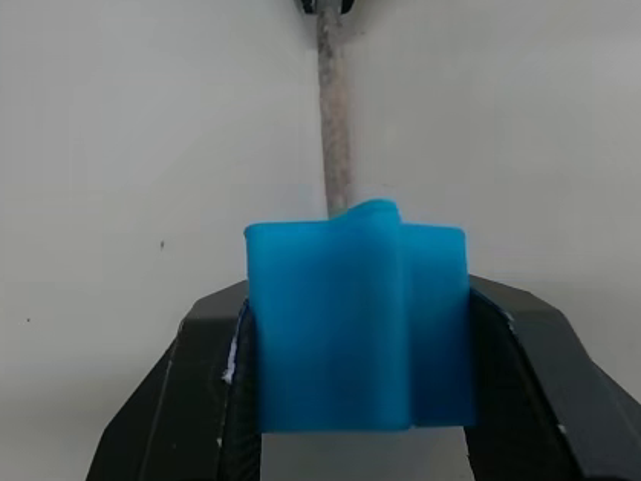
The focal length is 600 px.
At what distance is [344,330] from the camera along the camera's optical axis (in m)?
0.079

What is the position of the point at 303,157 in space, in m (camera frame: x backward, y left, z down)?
(-0.109, 0.003, -0.015)

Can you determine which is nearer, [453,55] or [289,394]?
[289,394]

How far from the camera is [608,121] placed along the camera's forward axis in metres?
0.112

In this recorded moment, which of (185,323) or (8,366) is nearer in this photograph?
(185,323)

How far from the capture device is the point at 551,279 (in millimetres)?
104

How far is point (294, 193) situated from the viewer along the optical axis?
0.350ft

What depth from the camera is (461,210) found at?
107mm

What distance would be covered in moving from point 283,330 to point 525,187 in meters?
0.054

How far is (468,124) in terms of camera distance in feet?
0.365

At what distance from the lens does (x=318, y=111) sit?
11.1 cm

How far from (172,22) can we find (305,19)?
1.02 inches

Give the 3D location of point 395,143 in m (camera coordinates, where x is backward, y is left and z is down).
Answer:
(-0.110, -0.014, -0.018)

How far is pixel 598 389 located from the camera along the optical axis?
0.065 meters

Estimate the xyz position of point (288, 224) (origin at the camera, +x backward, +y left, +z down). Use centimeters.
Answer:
(-8.4, 0.5, -0.2)

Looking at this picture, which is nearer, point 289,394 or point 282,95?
point 289,394

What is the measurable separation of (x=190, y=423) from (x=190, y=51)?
0.076 metres

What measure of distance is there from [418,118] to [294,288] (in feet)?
0.153

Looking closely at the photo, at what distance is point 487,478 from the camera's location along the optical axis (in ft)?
0.255

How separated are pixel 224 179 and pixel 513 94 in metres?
0.056
